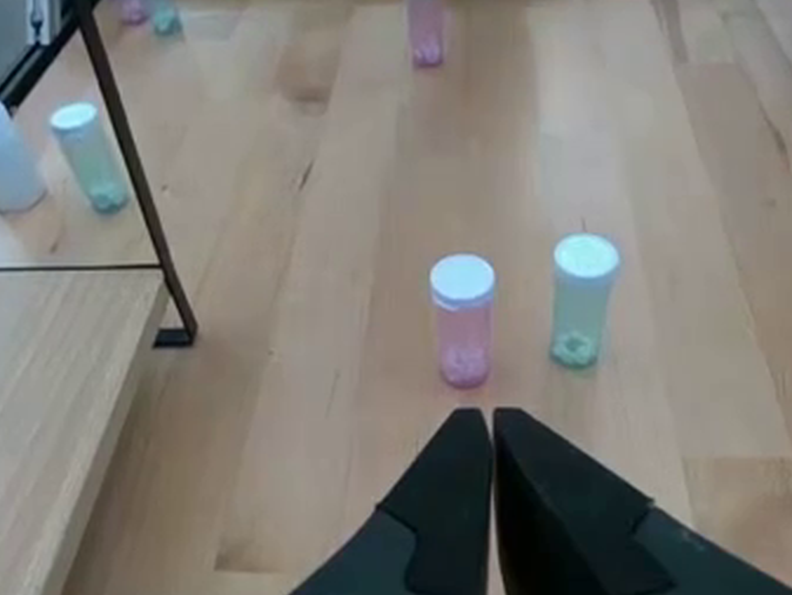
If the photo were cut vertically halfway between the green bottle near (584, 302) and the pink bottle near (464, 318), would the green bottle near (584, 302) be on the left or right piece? right
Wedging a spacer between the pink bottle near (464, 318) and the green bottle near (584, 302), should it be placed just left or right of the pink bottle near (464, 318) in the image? right
